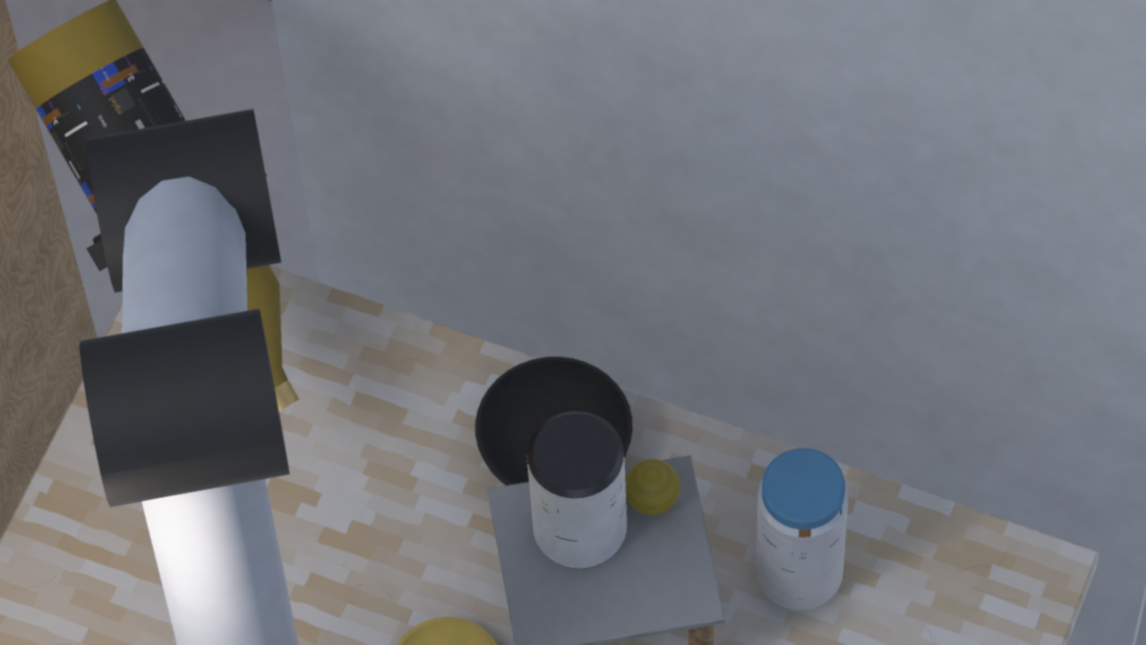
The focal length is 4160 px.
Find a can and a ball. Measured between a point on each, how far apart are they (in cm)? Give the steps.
Can: at (577, 489), depth: about 282.1 cm
Ball: at (652, 486), depth: about 291.4 cm
Difference across the image: about 5.2 cm
Depth difference = 291.4 - 282.1 = 9.3 cm
Distance = sqrt(difference across the image^2 + depth difference^2) = sqrt(5.2^2 + 9.3^2) = 10.7 cm
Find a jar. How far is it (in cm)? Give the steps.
Pixel: (801, 528)
Edge pixels: (758, 527), (845, 530)
Size in the image = sqrt((845 - 758)^2 + (530 - 527)^2) = 87 px
True size: about 6.2 cm
Distance from the camera = focal length * true size / size in the image = 4160 * 6.2 / 87 = 296.5 cm
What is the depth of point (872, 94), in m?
3.075
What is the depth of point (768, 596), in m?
3.022
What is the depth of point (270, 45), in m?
4.226
